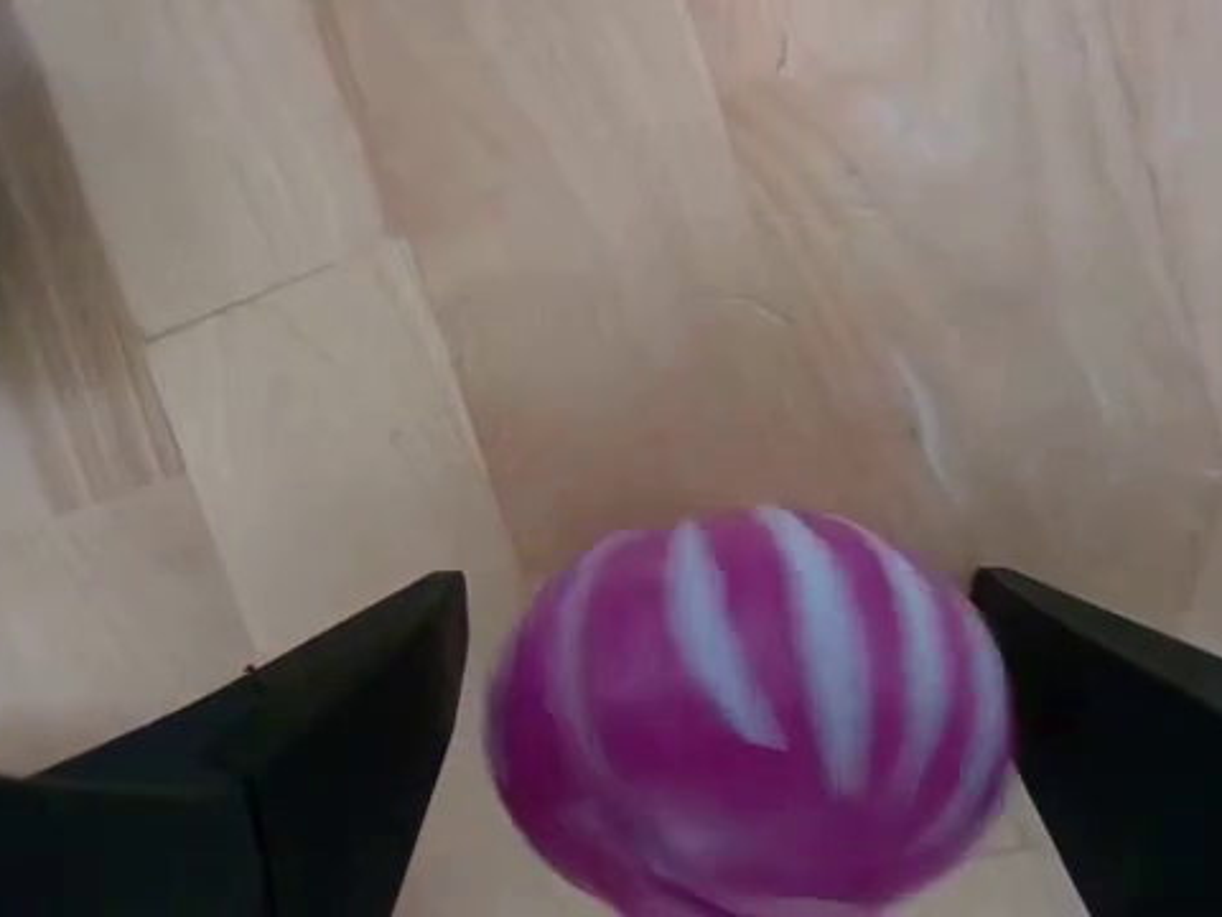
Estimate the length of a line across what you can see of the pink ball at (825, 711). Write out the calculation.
Real size ≈ 5.3 cm
Opposite edges: (490, 711), (1009, 711)
Size in pixels = 1009 − 490 = 519 px
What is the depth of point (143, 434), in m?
0.130
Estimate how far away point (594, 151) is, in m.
0.111
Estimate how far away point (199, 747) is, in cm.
6.1
